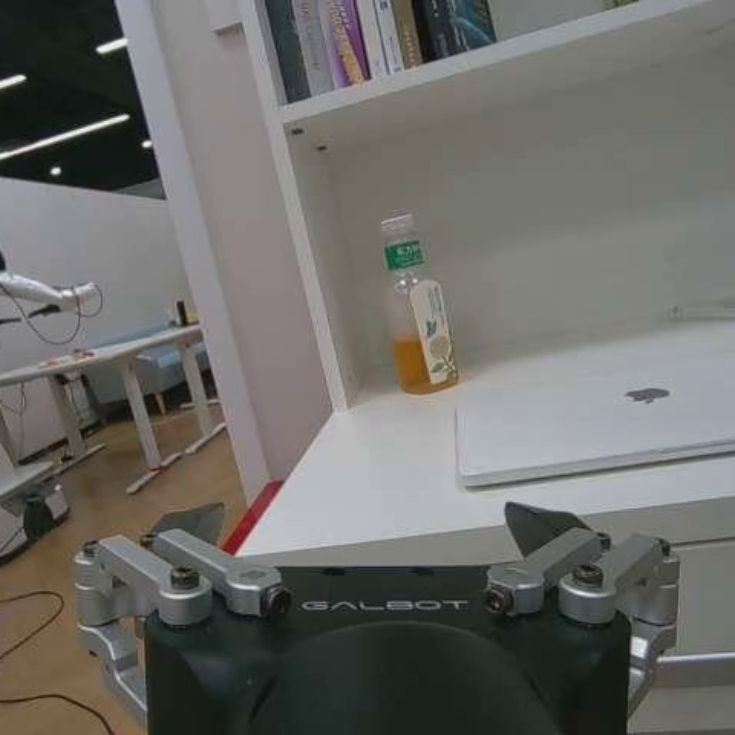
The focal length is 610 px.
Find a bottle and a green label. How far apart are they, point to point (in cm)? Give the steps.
Bottle: at (418, 328), depth: about 66.3 cm
Green label: at (405, 253), depth: about 66.3 cm
Difference in the image plane: about 8.4 cm
Depth difference = 66.3 - 66.3 = 0.0 cm
Straight-line distance = sqrt(difference in the image plane^2 + depth difference^2) = sqrt(8.4^2 + 0.0^2) = 8.4 cm
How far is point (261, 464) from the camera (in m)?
0.973
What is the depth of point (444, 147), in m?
0.824
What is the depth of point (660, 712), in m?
0.351
